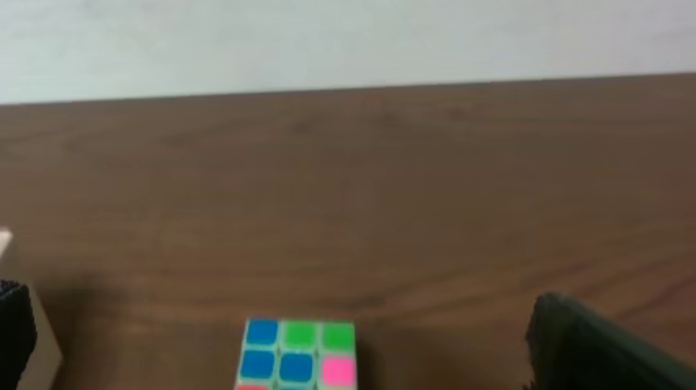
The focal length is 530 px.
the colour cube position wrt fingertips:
right 1 centimeter, then down 13 centimeters, then forward 11 centimeters
